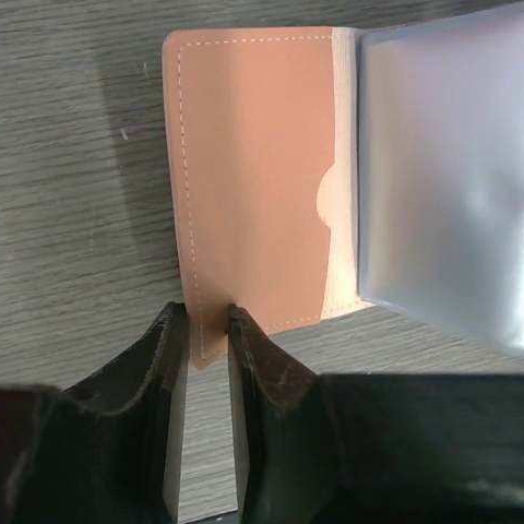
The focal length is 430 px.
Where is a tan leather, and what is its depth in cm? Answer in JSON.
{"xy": [250, 92], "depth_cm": 13.0}
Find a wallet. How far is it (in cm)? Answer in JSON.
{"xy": [357, 168], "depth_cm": 15.5}
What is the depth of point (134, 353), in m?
0.097
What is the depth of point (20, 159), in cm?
14.3
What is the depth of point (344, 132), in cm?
14.8
